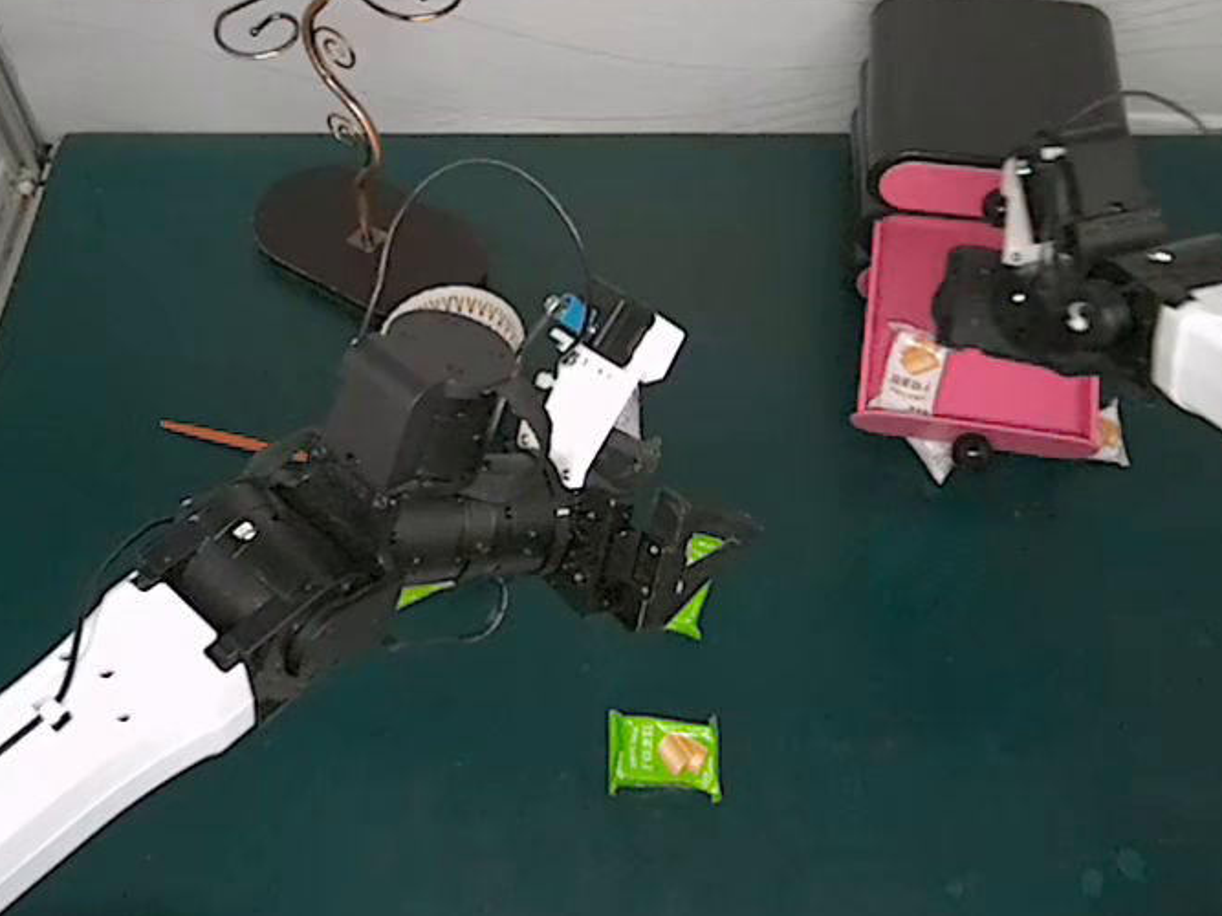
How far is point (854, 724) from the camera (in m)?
0.91
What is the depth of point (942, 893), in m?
0.82
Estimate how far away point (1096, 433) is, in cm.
99.4
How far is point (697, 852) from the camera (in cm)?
85.1
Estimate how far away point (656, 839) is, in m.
0.85
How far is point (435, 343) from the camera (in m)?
0.56
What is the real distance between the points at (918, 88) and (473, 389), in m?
0.63
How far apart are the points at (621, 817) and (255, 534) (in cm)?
43.4
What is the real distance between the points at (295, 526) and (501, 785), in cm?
39.0
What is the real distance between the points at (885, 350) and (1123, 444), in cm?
19.7
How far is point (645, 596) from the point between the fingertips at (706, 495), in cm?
10.2
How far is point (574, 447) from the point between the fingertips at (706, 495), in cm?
10.7
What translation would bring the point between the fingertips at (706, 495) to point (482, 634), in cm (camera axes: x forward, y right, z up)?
-5.9, -11.2, -5.7
